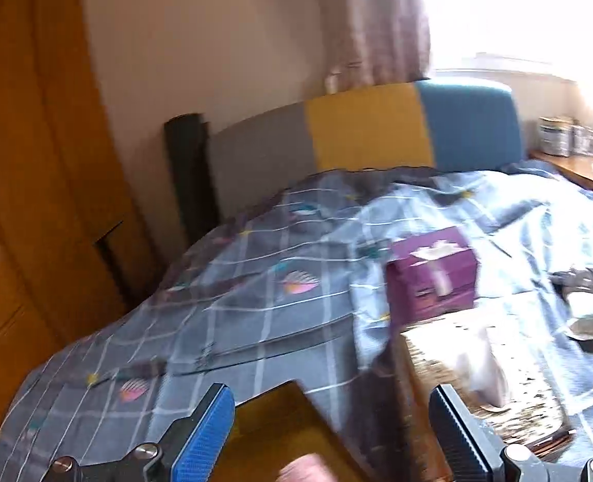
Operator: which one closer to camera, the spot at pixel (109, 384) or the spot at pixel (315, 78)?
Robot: the spot at pixel (109, 384)
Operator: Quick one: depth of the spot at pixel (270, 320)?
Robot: 0.534 m
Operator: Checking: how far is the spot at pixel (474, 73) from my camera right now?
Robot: 1.113 m
